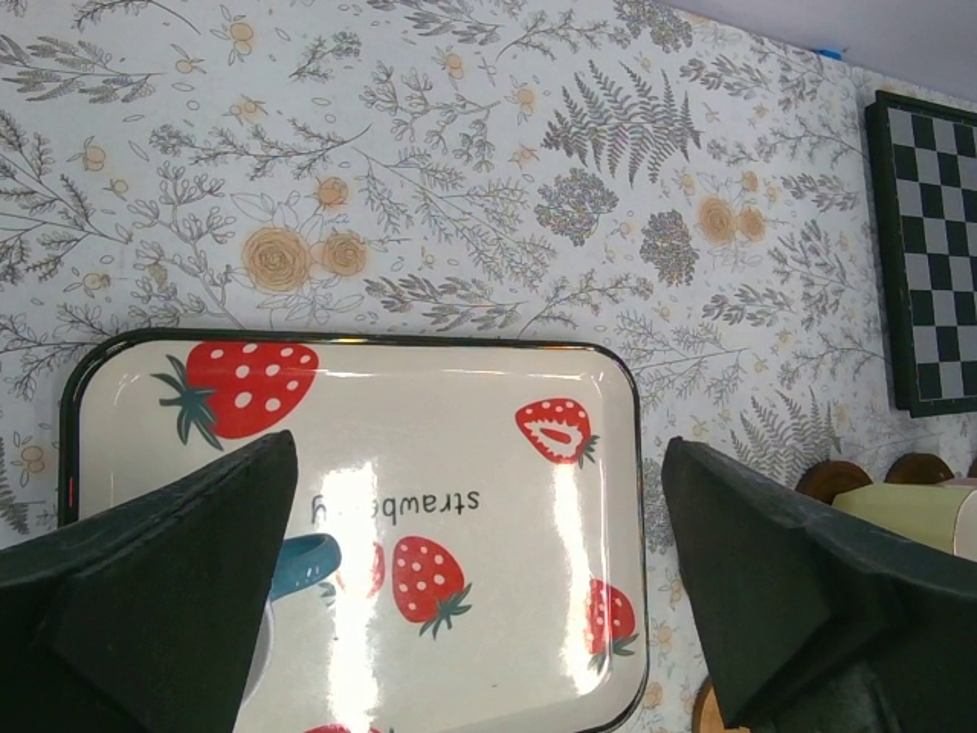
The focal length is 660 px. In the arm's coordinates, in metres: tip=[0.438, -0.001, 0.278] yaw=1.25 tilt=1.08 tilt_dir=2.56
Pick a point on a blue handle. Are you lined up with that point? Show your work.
Blue handle: pixel (307, 564)
Spot straight below the gripper: (289, 463)
Offset right in the image ≈ -0.004 m
Offset up in the image ≈ -0.046 m
Image right, in the arm's axes = (cos(yaw), sin(yaw)) = (cos(1.25), sin(1.25)) = (0.315, 0.949)
Image up, in the arm's axes = (-sin(yaw), cos(yaw)) = (-0.949, 0.315)
Move = offset right × image right + offset up × image up = -0.004 × (0.315, 0.949) + (-0.046) × (-0.949, 0.315) = (0.042, -0.018) m
New position = tip + move = (0.438, -0.001) + (0.042, -0.018) = (0.480, -0.019) m
Length of the move = √(0.042² + (-0.018)²) = 0.046 m
Lined up (within 0.02 m)? 0.046 ≥ 0.02, so no
